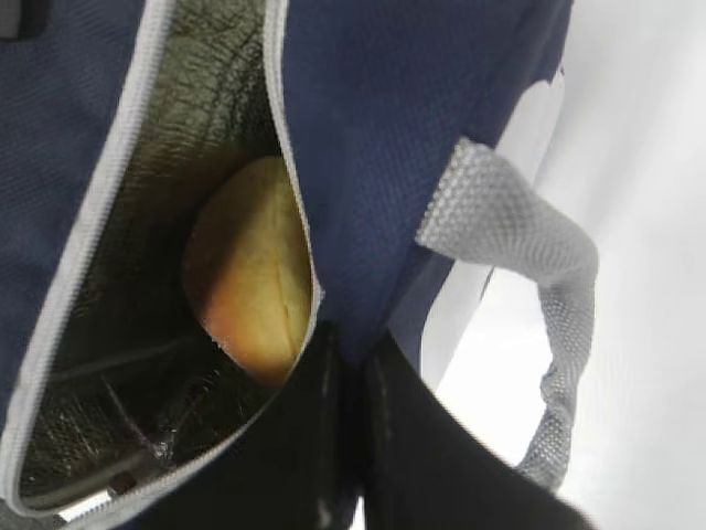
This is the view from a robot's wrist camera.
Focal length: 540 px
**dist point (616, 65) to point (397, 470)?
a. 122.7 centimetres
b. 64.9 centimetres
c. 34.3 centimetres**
c.

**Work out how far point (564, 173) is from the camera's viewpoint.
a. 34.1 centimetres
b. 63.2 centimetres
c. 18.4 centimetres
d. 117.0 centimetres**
a.

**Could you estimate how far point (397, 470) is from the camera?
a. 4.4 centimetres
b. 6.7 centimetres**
b.

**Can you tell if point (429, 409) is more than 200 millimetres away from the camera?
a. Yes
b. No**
b.

